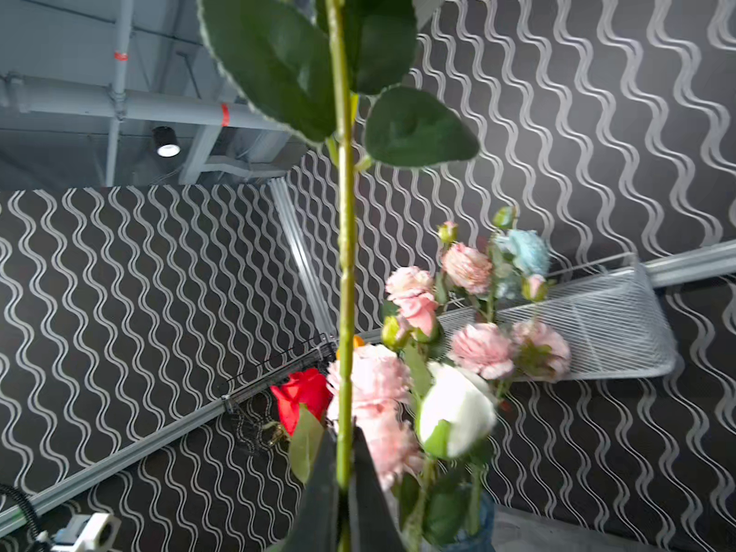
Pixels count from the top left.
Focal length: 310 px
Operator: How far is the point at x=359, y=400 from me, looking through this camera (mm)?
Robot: Roughly 244 mm.
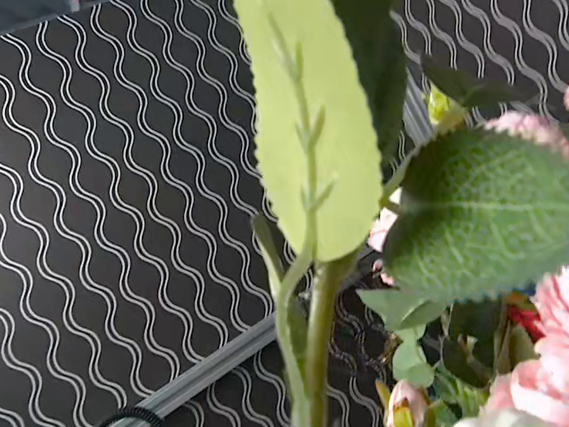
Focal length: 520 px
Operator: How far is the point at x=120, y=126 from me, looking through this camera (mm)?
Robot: Roughly 804 mm.
